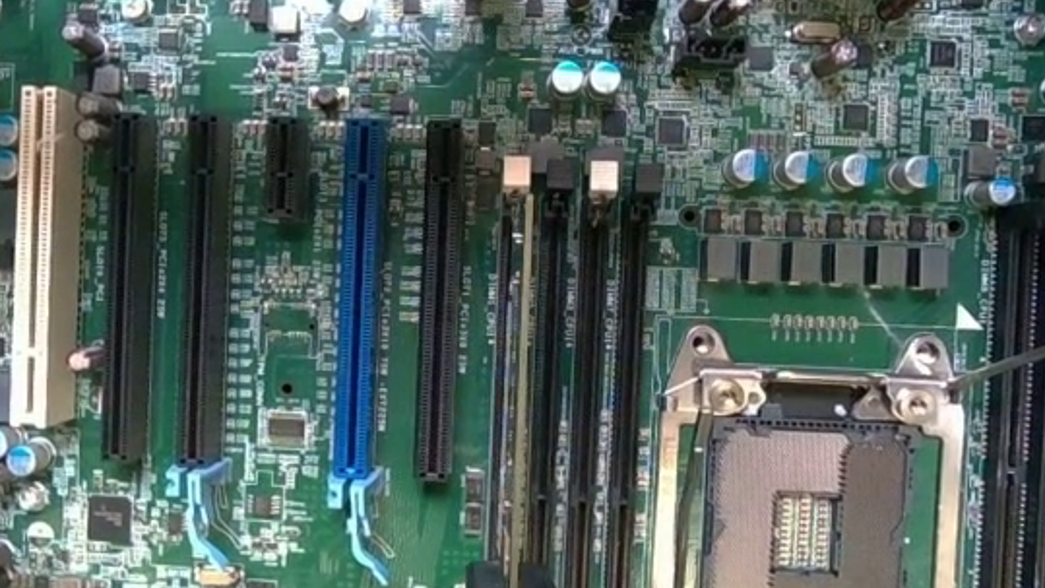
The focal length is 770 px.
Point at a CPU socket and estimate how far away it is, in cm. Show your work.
Pixel: (799, 521)
Edge pixels: (655, 516), (961, 529)
Size in the image = sqrt((961 - 655)^2 + (529 - 516)^2) = 306 px
True size ≈ 7.8 cm
Distance = focal length * true size / size in the image = 770 * 7.8 / 306 = 19.6 cm
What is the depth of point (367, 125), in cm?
19.3
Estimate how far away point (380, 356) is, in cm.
20.2
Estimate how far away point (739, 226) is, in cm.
19.6
